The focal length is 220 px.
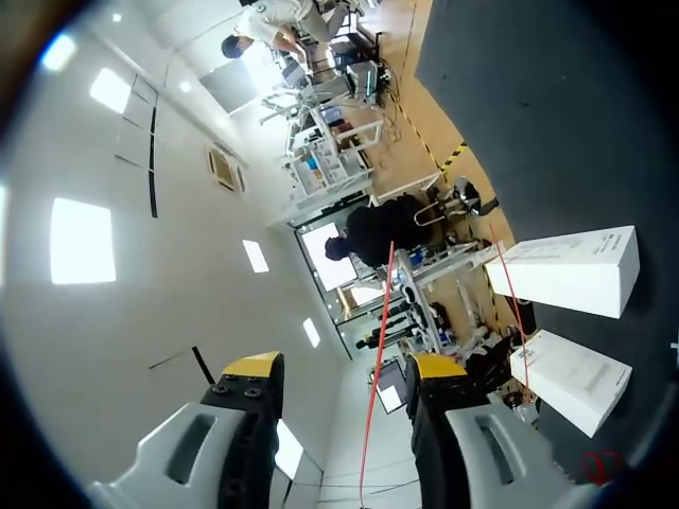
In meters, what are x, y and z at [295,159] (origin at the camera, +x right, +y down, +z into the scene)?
(-1.092, -2.191, 4.478)

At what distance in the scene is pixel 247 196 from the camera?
13.906ft

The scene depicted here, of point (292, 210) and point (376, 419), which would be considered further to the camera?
point (292, 210)

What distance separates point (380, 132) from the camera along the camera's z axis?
107.44 inches

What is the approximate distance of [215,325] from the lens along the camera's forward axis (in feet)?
6.441

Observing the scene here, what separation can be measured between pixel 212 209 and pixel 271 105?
1.674m

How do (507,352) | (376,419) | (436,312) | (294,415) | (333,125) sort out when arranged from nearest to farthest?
(507,352) < (294,415) < (376,419) < (436,312) < (333,125)

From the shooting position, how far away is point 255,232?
402.0cm

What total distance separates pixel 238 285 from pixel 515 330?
3.232 metres

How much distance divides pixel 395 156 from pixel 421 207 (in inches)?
66.43

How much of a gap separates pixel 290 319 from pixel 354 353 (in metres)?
2.916

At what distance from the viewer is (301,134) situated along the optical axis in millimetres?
4649

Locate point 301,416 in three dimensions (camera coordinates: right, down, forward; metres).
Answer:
(-0.618, 2.227, 2.571)

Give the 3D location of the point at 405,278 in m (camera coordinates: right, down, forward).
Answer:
(0.515, 0.160, 1.856)

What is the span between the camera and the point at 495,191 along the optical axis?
0.372m

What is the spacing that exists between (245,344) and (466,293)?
8.444 feet

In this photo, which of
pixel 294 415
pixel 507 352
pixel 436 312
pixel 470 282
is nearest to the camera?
pixel 507 352

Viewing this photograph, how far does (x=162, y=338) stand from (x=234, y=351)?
96.6 cm

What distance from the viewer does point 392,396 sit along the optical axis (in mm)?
2167

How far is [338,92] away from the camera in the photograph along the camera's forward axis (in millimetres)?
1966

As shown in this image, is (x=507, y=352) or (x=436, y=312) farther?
(x=436, y=312)

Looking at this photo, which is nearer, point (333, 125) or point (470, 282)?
point (470, 282)

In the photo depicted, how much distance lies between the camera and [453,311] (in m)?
3.230
